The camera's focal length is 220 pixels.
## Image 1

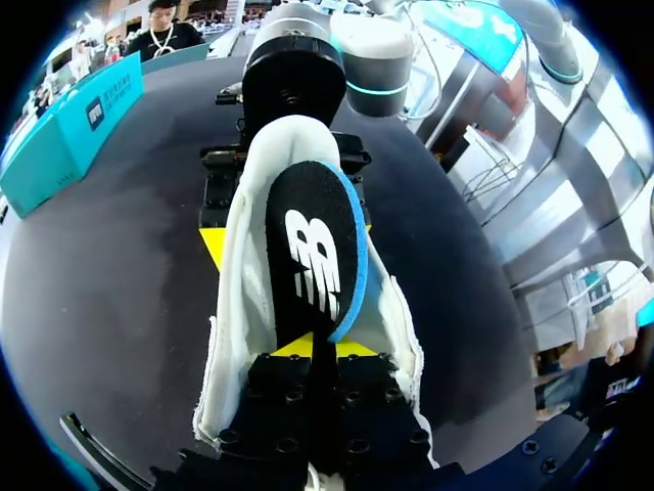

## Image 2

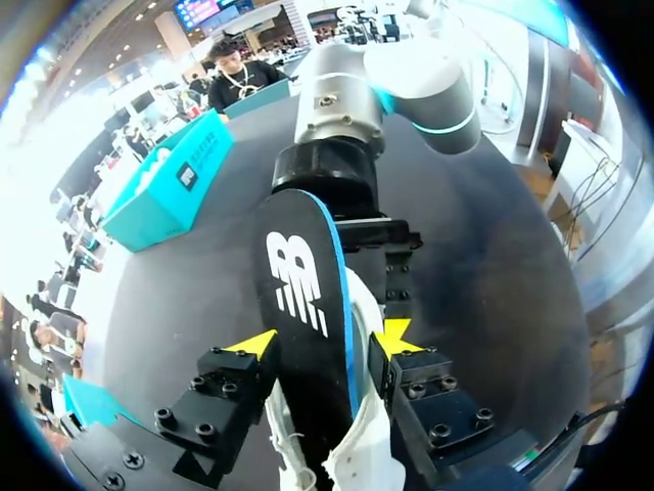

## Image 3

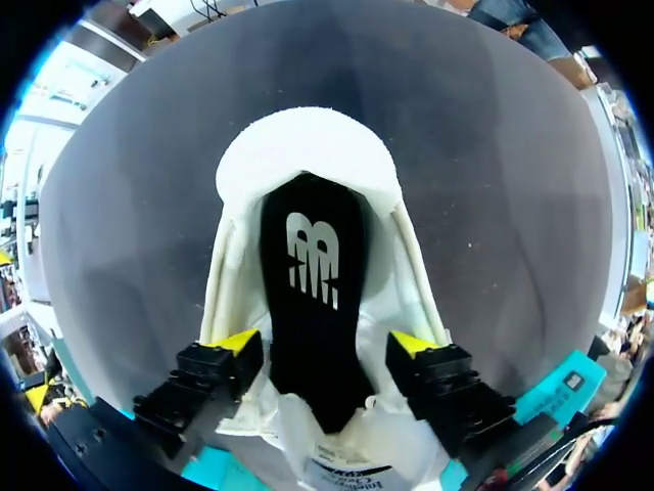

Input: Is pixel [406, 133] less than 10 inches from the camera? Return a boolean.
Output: true
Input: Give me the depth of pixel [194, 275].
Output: Depth: 6.9 inches.
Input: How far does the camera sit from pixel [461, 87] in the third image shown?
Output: Its depth is about 5.6 inches.
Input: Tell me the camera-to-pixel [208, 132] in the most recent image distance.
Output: That's 6.1 inches.
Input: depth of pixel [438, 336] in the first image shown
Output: 7.5 inches from the camera.
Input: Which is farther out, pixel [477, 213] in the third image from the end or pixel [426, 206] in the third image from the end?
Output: The more distant is pixel [477, 213] in the third image from the end.
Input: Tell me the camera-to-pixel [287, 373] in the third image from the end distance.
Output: Pixel [287, 373] in the third image from the end sits about 2.9 inches away.
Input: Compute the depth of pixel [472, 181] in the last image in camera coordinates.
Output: It's 6.2 inches away.
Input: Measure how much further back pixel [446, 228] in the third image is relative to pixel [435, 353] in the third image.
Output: by 3.8 inches
